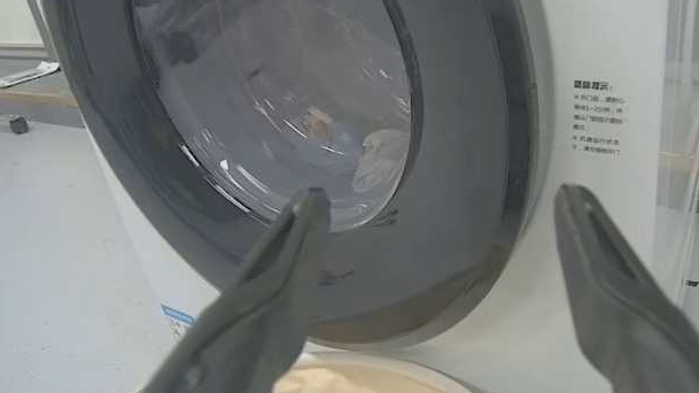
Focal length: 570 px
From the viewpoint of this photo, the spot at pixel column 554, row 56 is 12.4 inches away.
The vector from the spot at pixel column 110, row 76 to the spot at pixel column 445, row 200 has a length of 14.4 inches.
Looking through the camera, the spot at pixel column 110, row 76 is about 22.3 inches away.
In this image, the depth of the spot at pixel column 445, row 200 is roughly 14.9 inches.
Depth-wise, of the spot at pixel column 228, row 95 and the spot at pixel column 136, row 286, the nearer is the spot at pixel column 228, row 95.
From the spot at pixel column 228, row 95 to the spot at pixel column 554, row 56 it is 14.7 inches.
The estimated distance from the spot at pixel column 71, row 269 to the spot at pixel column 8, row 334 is 7.2 inches.
